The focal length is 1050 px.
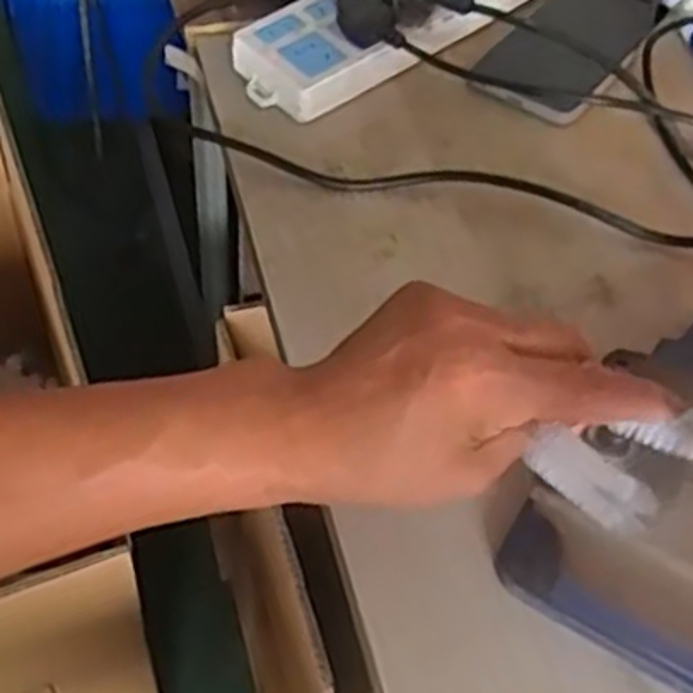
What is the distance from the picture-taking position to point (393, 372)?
40.4cm

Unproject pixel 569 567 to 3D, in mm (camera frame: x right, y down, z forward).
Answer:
(91, 90, 457)

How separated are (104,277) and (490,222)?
1.047 metres

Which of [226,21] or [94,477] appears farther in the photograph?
[226,21]

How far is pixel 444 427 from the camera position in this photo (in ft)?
1.295

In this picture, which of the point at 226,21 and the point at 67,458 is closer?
the point at 67,458

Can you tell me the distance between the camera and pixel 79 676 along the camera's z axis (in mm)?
866

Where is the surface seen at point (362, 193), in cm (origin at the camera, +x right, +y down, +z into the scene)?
(0.9, -9.2, 61.8)

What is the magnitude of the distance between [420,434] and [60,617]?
0.438 metres

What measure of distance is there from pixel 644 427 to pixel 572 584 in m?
0.076

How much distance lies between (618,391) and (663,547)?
80 millimetres

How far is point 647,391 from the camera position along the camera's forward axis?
1.371 ft

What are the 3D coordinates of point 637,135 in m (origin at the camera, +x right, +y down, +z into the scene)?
(0.180, -0.132, 0.652)

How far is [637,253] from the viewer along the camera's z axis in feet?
1.962

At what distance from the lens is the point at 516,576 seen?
0.466 m

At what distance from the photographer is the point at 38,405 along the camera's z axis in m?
0.398

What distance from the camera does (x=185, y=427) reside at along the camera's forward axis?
405 millimetres

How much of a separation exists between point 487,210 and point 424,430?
242 mm

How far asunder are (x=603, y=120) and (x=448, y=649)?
0.364m

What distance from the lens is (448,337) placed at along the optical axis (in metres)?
0.390
